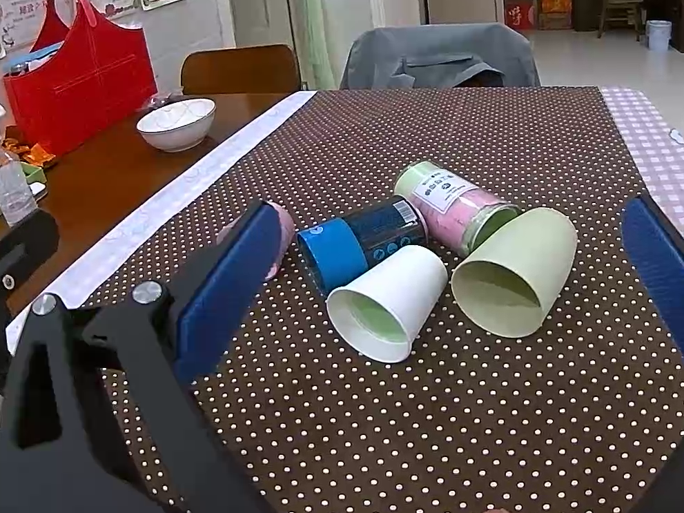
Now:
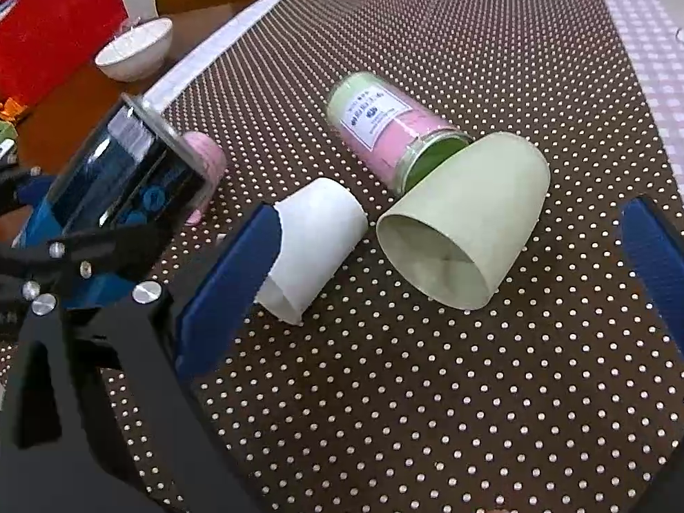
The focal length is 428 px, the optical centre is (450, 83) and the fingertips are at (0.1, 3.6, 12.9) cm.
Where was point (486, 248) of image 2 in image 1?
[540, 284]
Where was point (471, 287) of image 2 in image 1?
[521, 322]
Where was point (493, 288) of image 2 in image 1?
[539, 321]
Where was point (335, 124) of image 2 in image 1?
[401, 200]
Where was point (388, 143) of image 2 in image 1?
[458, 211]
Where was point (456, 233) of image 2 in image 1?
[522, 269]
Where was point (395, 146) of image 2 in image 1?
[464, 213]
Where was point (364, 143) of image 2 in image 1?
[437, 208]
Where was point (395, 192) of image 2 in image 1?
[461, 251]
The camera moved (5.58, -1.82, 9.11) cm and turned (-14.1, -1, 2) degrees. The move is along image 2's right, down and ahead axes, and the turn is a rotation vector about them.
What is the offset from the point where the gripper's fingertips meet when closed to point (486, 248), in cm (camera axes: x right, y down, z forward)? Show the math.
In image 1: (540, 284)
Lens distortion: too large to triangulate
Depth by eye ≈ 21.1 cm
Right of the camera ≈ 1.9 cm
Down from the camera ≈ 8.6 cm
From the fingertips = (right, down, depth) − fingertips = (1.9, 8.6, 21.1) − (0.1, 3.6, 12.9) = (1.8, 5.0, 8.2) cm
Between the fingers? no
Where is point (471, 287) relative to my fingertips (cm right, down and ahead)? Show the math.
In image 1: (521, 322)
Lens distortion: too large to triangulate
Depth by eye ≈ 24.7 cm
Right of the camera ≈ 1.3 cm
Down from the camera ≈ 12.8 cm
From the fingertips = (right, down, depth) − fingertips = (1.3, 12.8, 24.7) − (0.1, 3.6, 12.9) = (1.2, 9.2, 11.8) cm
Between the fingers? no
